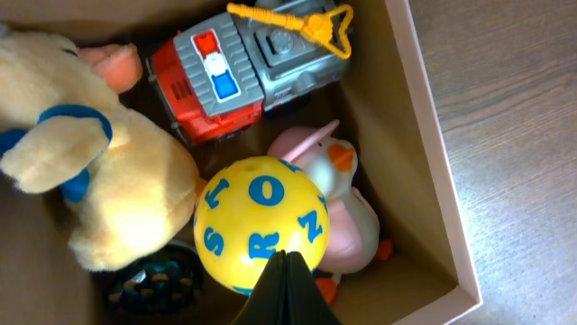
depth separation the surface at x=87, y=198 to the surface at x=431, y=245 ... 0.023 meters
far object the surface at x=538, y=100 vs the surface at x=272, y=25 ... The surface at x=538, y=100
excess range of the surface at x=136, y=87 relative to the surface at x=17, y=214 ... 0.046 meters
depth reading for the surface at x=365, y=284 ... 0.179 meters
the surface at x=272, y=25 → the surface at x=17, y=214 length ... 0.143 meters
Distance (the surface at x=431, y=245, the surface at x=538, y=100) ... 0.219 meters
